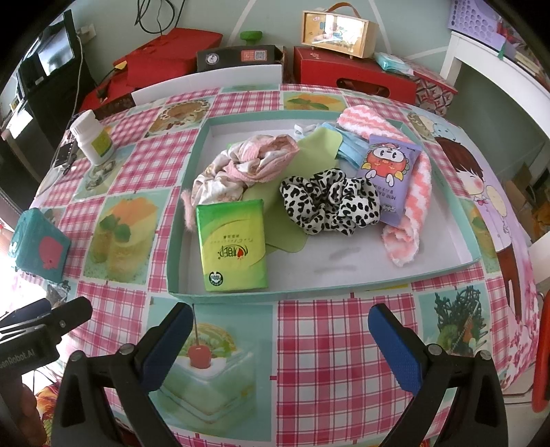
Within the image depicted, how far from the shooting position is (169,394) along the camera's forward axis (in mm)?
124

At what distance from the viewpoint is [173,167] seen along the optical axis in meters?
0.242

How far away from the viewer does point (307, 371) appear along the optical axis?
5.44 inches

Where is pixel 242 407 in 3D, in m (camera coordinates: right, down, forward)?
(-0.028, 0.127, 0.123)

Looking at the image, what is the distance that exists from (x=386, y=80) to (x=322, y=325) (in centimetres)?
60.3

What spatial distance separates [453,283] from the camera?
0.164m

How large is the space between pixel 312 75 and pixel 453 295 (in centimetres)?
53.2

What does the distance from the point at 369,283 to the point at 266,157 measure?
0.123 meters

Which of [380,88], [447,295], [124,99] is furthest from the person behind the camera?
[124,99]

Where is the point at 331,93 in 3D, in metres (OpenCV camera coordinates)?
(0.106, -0.300, 0.338)

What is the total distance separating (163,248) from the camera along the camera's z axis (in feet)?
0.620

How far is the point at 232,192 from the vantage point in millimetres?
165

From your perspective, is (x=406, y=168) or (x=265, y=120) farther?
(x=265, y=120)

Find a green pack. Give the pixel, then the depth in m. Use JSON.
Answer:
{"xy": [232, 246], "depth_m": 0.144}

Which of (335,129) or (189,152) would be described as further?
(189,152)

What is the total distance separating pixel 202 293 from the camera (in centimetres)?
16.7

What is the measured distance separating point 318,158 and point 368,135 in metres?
0.079

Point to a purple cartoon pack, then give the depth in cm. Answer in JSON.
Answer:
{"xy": [390, 172], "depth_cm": 17.7}

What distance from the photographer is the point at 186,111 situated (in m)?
0.317
